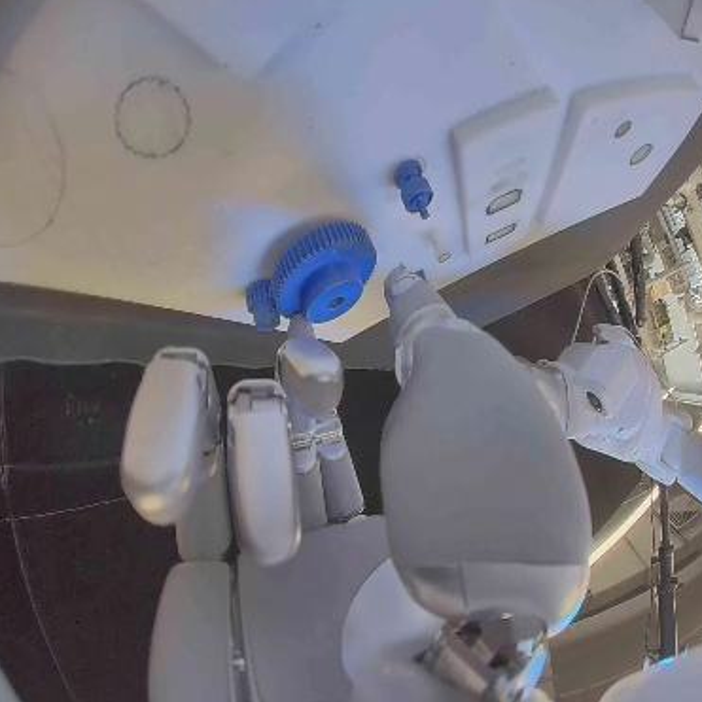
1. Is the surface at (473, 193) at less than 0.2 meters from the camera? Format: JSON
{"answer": true}
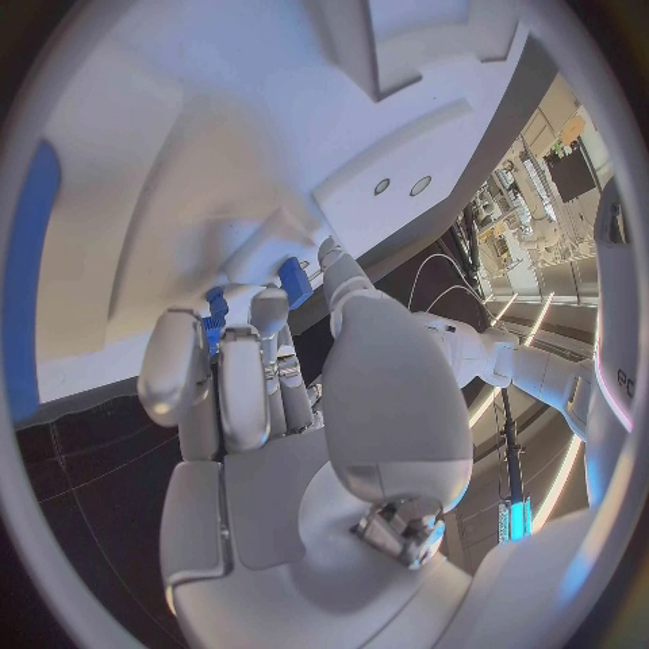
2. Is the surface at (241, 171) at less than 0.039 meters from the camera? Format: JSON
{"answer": false}
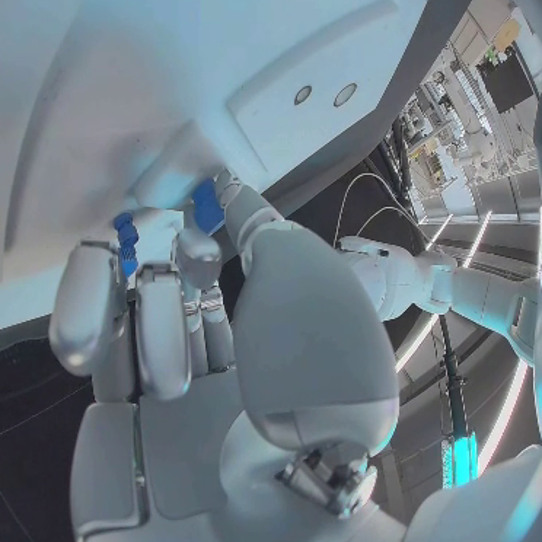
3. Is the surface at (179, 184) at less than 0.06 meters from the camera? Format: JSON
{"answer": false}
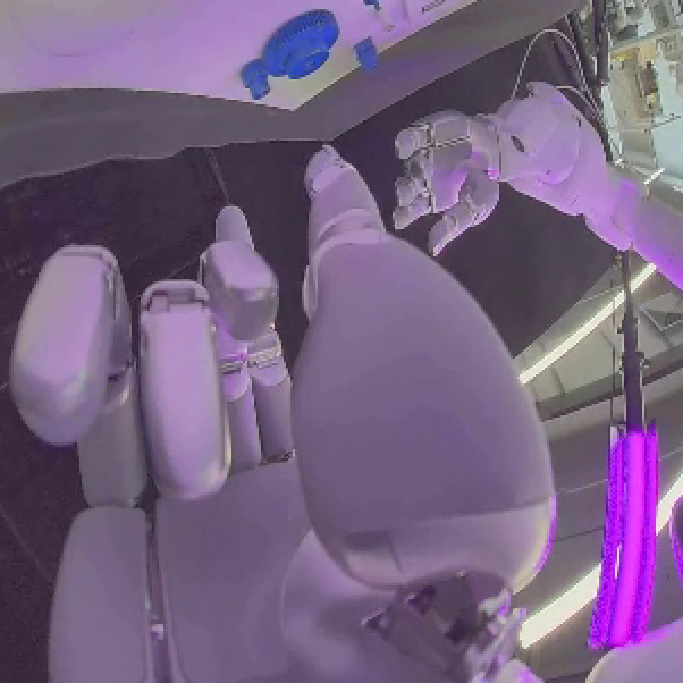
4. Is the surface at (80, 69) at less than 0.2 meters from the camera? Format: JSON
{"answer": true}
